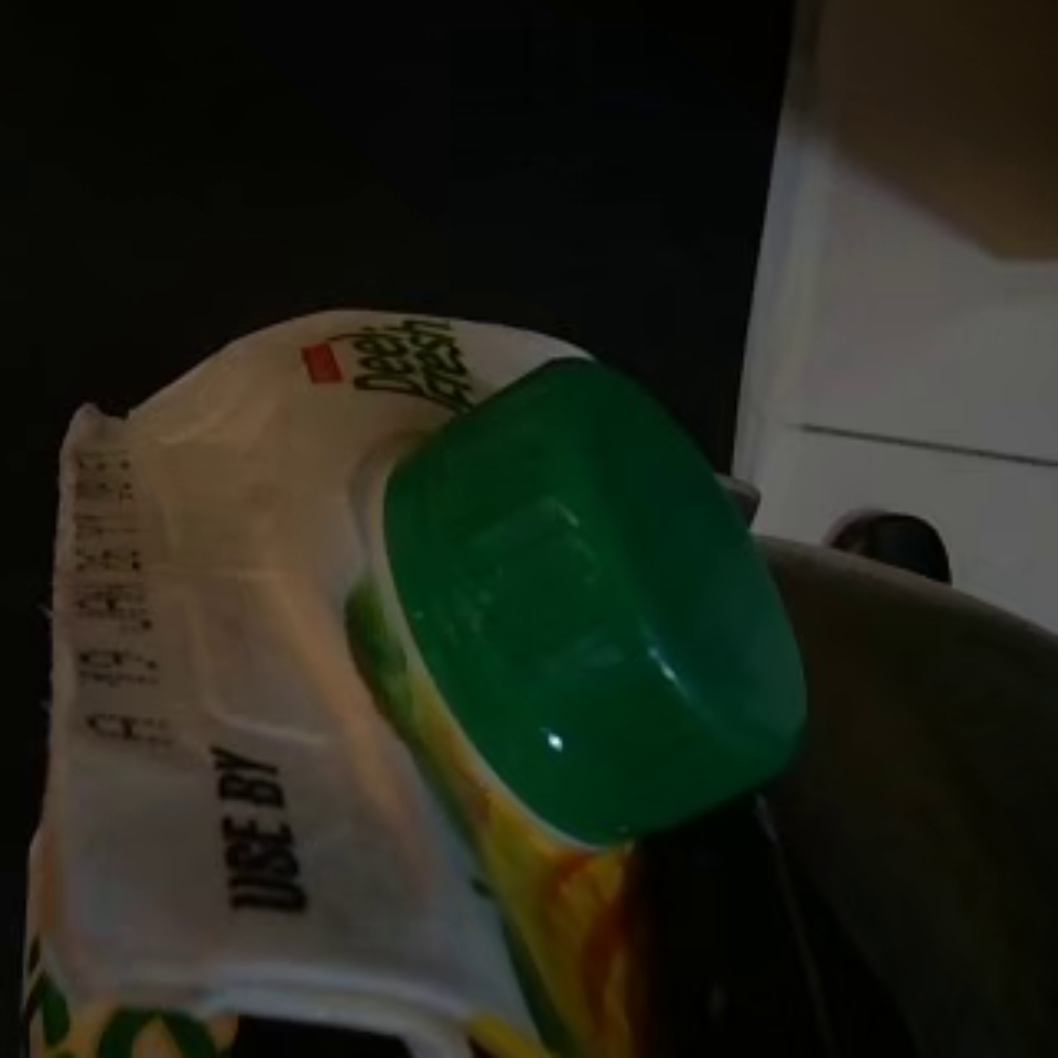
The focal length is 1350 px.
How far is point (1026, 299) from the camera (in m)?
0.651
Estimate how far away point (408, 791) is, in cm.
6.9
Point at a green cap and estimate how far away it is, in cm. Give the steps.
Pixel: (593, 610)
Edge pixels: (479, 406), (702, 808)
Span in pixels = √((702 − 479)² + (808 − 406)²) = 460 px
Real span ≈ 2.4 cm
Distance = focal length × real span ÷ span in pixels = 1350 × 2.4 ÷ 460 = 7.0 cm
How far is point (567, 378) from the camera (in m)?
0.073
